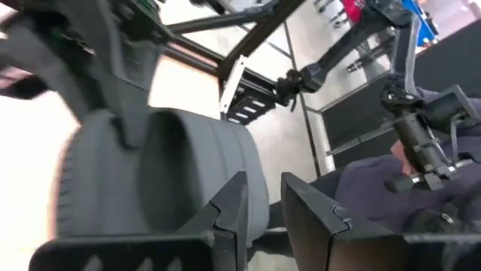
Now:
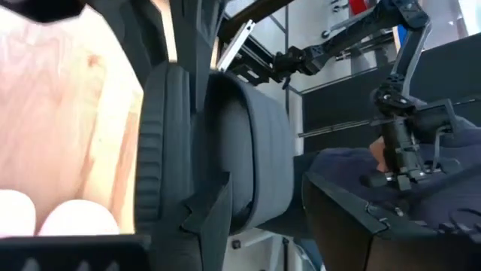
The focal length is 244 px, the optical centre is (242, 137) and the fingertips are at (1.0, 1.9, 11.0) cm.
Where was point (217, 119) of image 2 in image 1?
[179, 152]
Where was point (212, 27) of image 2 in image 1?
[145, 72]
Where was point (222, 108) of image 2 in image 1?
[181, 140]
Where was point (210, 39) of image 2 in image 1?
[145, 82]
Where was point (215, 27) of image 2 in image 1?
[151, 71]
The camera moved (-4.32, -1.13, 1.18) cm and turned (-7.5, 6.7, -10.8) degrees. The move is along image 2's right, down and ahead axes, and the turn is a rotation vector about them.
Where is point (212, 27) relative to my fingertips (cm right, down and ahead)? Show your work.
In image 1: (145, 72)
Lens distortion: small
Corrected for the turn = (145, 72) rotated by (7.5, -6.7, 10.8) degrees = (123, 10)
Parallax in x = 123 − 212 = -89 px
Pixels from centre = 123 − 242 = -119 px
Depth = (focal length × move right − pixels from centre × move ahead) ÷ parallax = (244 × (-4.32) − (-119) × 1.18) ÷ (-89) = (-1054.08 − (-140.42)) ÷ (-89) = -913.66 ÷ (-89) = 10.3 cm
Right of the camera = (x − centre x) × depth ÷ focal length = (212 − 242) × 10.3 ÷ 244 = -1.3 cm
Down from the camera = (y − centre y) × depth ÷ focal length = (27 − 137) × 10.3 ÷ 244 = -4.6 cm
From the fingertips = (right, down, depth) − fingertips = (-1.3, -4.6, 10.3) − (1.0, 1.9, 11.0) = (-2.3, -6.5, -0.7) cm
Between the fingers? no
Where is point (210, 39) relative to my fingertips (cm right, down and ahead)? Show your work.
In image 1: (145, 82)
Lens distortion: small
Corrected for the turn = (145, 82) rotated by (7.5, -6.7, 10.8) degrees = (122, 21)
Parallax in x = 122 − 210 = -88 px
Pixels from centre = 122 − 242 = -120 px
Depth = (focal length × move right − pixels from centre × move ahead) ÷ parallax = (244 × (-4.32) − (-120) × 1.18) ÷ (-88) = (-1054.08 − (-141.6)) ÷ (-88) = -912.48 ÷ (-88) = 10.4 cm
Right of the camera = (x − centre x) × depth ÷ focal length = (210 − 242) × 10.4 ÷ 244 = -1.4 cm
Down from the camera = (y − centre y) × depth ÷ focal length = (39 − 137) × 10.4 ÷ 244 = -4.2 cm
From the fingertips = (right, down, depth) − fingertips = (-1.4, -4.2, 10.4) − (1.0, 1.9, 11.0) = (-2.4, -6.1, -0.6) cm
Between the fingers? no
